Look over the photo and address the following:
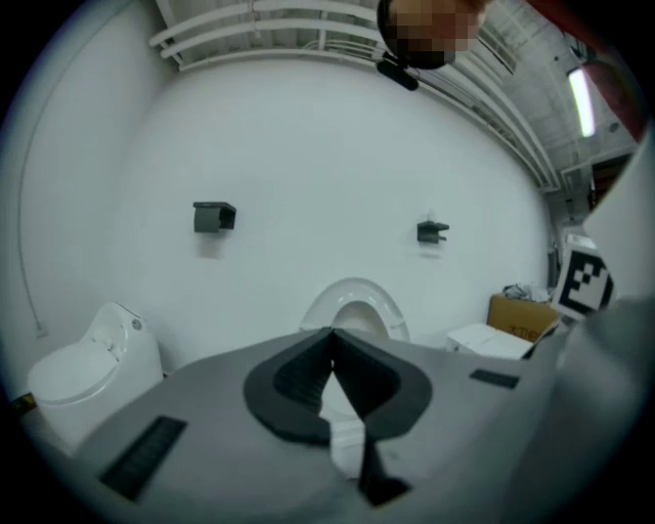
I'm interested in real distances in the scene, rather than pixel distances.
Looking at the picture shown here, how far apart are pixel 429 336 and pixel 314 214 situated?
100.4 centimetres

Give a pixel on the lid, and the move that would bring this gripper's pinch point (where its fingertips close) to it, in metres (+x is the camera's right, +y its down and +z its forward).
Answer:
(354,305), offset (0.068, 0.079, 0.310)

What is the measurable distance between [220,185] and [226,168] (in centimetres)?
10.1

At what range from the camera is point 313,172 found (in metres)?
0.714

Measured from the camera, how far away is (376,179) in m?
0.764

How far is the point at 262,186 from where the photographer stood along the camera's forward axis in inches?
26.63

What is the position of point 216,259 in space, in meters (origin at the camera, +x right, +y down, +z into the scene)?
(-0.533, 0.004, 0.644)

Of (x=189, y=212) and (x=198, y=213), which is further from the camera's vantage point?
(x=189, y=212)

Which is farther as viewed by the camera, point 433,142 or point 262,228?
point 433,142

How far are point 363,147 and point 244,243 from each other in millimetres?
824

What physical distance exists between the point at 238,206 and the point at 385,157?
84.6cm

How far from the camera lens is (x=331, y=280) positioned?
723 mm

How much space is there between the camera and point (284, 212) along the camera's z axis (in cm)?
69.2

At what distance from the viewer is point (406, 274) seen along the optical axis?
786mm

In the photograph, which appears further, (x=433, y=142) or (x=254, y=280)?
(x=433, y=142)

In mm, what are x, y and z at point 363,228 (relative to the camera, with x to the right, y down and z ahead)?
(180, -150, 749)

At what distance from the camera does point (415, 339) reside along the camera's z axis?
31.33 inches

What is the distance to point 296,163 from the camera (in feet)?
2.299
